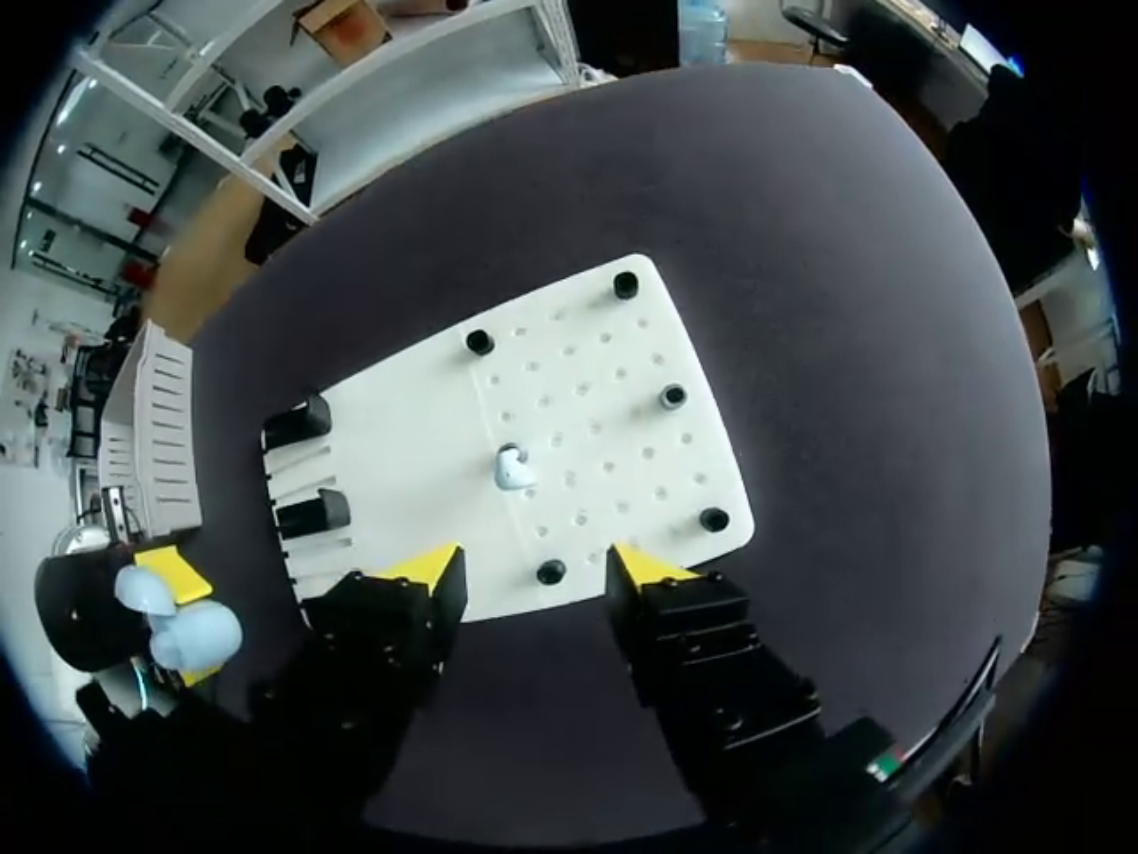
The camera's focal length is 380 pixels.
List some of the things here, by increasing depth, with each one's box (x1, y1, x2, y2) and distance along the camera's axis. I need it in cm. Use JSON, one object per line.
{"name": "black cylindrical peg", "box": [699, 507, 731, 534], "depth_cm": 15.7}
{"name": "black cylindrical peg", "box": [537, 560, 567, 585], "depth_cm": 17.0}
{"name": "black cylindrical peg", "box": [613, 270, 638, 301], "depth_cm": 18.0}
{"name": "white plastic pegboard", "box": [265, 254, 754, 621], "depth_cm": 18.5}
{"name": "black cylindrical peg", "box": [466, 329, 494, 356], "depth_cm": 19.2}
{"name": "white metal shelf", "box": [311, 53, 567, 215], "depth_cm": 109.7}

